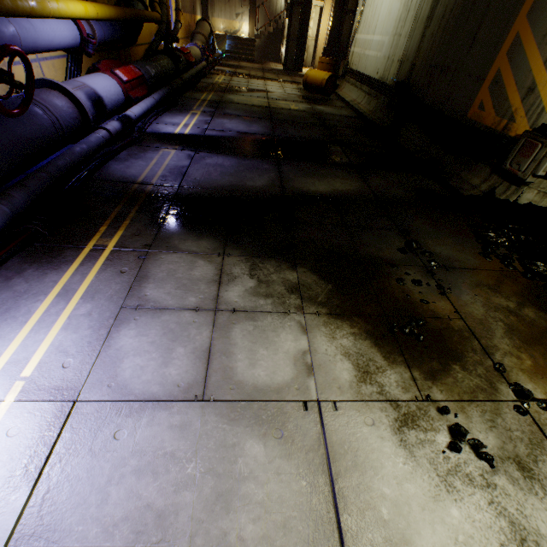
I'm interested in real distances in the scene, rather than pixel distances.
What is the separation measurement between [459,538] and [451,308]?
5.85 ft

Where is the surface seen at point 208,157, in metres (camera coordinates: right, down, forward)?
(-1.14, -2.05, 4.84)

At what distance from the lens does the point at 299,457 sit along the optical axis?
1563mm

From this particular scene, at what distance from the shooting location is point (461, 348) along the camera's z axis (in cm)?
228

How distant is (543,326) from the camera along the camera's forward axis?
259 centimetres

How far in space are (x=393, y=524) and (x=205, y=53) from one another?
59.9ft

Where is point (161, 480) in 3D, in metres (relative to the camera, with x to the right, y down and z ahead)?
(-0.58, 1.07, 1.42)

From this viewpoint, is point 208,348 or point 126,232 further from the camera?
point 126,232

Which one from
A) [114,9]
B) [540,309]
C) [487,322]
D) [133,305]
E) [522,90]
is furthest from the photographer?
[114,9]

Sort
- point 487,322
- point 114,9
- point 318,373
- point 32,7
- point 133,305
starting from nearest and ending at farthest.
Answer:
1. point 318,373
2. point 133,305
3. point 487,322
4. point 32,7
5. point 114,9

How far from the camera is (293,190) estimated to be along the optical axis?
422cm

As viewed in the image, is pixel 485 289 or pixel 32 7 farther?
pixel 32 7

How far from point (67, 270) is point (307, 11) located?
20.2 m

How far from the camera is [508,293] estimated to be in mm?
2896

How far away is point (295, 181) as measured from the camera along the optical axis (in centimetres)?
447

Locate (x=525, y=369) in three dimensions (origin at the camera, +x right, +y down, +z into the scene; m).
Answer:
(2.02, 0.77, 2.19)

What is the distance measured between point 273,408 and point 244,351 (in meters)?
0.46

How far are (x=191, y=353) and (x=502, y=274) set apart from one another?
3.47 metres

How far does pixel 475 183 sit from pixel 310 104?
6.78 metres

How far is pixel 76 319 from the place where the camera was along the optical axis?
2.08 metres

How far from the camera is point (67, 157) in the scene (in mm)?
3510

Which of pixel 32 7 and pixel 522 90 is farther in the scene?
pixel 522 90

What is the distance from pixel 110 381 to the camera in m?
1.76
